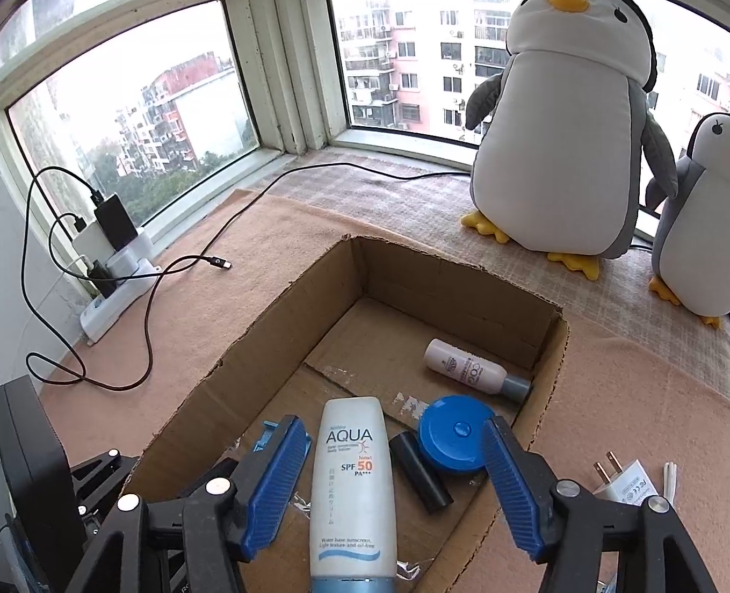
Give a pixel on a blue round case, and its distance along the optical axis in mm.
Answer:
(455, 440), 171 mm

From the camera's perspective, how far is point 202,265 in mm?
365

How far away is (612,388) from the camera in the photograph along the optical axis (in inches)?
7.51

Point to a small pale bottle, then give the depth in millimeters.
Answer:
(471, 371), 197 millimeters

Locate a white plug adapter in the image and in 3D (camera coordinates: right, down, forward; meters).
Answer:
(624, 481), at (0.153, 0.105, 0.128)

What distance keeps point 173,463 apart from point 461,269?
22.3 centimetres

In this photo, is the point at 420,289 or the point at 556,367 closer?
the point at 556,367

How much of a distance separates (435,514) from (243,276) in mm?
284

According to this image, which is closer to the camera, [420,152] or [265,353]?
[265,353]

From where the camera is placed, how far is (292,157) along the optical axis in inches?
21.09

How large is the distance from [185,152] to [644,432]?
649 millimetres

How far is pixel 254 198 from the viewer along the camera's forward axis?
0.45m

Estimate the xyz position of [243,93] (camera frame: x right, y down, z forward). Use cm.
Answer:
(-21.0, -34.9, 46.0)

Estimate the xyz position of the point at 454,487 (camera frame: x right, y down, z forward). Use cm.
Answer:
(5.2, 11.2, 16.7)

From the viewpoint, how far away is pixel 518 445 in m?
0.09

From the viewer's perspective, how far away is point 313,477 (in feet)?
0.55

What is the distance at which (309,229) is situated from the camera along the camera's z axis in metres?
0.37

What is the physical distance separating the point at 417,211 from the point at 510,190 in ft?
0.39

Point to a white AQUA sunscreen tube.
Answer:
(351, 499)

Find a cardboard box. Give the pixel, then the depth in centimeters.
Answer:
[262,338], 20.9 centimeters

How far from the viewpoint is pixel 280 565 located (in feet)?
0.48

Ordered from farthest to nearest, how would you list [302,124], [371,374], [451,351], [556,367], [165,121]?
[302,124] > [165,121] > [371,374] > [451,351] > [556,367]

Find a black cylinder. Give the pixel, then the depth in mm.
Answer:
(420, 472), 165 mm
